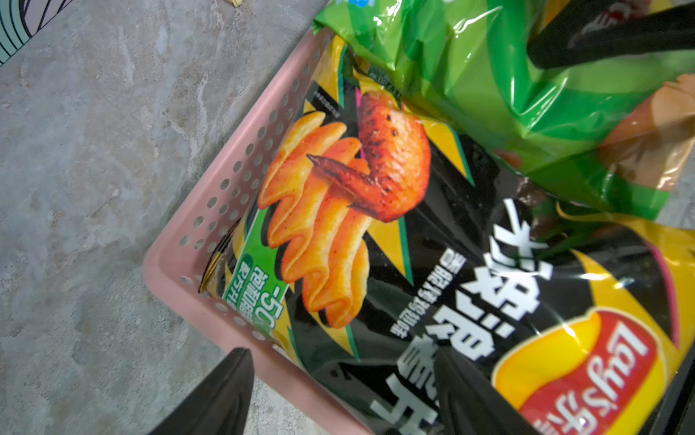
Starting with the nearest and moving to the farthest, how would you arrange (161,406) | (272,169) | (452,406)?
(452,406) → (272,169) → (161,406)

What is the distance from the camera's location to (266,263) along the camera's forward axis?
0.12m

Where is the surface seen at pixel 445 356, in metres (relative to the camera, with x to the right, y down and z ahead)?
(0.037, 0.045, 0.087)

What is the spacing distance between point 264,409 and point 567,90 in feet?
0.96

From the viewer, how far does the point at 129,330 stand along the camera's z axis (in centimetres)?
22.0

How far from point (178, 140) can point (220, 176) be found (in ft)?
0.45

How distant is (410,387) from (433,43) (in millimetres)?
164

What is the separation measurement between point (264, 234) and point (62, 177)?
0.935 feet

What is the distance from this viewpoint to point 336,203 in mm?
108

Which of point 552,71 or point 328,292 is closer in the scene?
point 328,292

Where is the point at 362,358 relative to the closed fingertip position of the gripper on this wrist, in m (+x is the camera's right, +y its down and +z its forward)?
(0.008, 0.004, 0.008)

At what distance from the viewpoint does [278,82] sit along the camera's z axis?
17.6 centimetres

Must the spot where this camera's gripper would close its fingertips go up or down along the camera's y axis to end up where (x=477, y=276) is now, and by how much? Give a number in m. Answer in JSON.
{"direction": "up", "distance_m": 0.030}

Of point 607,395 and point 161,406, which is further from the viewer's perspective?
point 161,406

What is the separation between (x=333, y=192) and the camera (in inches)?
4.29

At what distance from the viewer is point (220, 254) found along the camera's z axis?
0.14 metres

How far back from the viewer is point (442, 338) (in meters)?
0.10

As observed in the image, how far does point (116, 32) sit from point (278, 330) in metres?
0.38

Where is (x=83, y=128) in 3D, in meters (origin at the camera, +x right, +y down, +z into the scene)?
(-0.275, -0.093, 0.258)

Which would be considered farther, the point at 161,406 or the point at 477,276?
the point at 161,406

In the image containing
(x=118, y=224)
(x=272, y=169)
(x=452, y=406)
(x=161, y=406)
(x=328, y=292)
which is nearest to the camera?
(x=452, y=406)

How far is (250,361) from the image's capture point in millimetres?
93

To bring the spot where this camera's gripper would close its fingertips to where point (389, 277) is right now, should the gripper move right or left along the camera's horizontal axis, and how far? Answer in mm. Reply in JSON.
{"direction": "right", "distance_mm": 19}

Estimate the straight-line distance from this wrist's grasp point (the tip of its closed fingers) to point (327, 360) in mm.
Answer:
17

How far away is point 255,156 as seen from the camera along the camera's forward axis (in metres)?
0.19

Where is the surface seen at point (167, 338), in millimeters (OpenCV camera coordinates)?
(-157, 98, 218)

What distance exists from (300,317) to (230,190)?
11.4 centimetres
